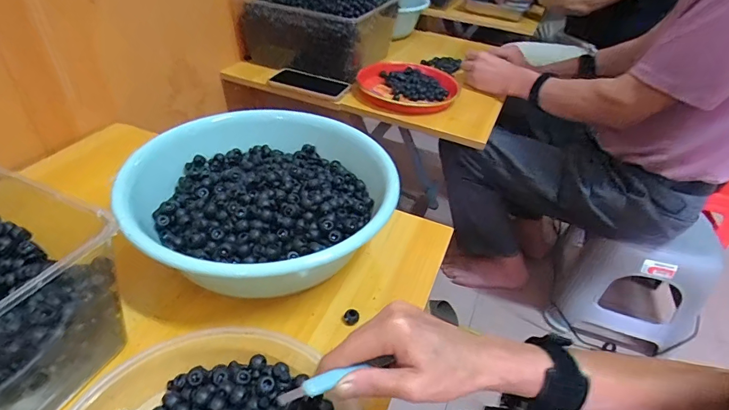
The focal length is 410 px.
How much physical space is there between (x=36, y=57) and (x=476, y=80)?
0.778m

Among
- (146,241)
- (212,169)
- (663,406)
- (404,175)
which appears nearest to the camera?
(663,406)

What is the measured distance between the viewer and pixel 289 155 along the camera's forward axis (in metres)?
0.569

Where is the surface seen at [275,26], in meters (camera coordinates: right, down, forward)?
(-0.186, -0.371, 0.861)

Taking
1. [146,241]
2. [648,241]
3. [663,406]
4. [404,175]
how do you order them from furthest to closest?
[404,175] → [648,241] → [146,241] → [663,406]

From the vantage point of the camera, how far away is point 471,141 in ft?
2.563

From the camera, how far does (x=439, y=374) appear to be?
0.940 feet

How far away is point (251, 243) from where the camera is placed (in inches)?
16.84

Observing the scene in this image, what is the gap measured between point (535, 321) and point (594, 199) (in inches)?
16.29

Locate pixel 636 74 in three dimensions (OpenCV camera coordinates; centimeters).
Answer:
(45.8, -21.9, 69.5)

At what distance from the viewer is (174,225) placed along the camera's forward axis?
459 mm

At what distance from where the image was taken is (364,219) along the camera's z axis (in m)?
0.485

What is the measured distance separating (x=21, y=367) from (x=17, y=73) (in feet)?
1.479

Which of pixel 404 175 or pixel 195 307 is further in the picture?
pixel 404 175

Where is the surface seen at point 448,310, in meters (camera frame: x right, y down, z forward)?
(0.204, 0.255, 1.000)

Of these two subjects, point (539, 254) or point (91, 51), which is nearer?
point (91, 51)

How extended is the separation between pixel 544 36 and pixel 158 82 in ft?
4.115

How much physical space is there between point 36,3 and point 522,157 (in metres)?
0.851

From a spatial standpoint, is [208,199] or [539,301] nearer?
[208,199]

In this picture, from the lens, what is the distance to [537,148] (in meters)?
0.882

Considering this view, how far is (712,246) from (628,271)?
16.4cm

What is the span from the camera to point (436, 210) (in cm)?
136.2

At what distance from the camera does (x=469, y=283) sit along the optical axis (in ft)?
3.666
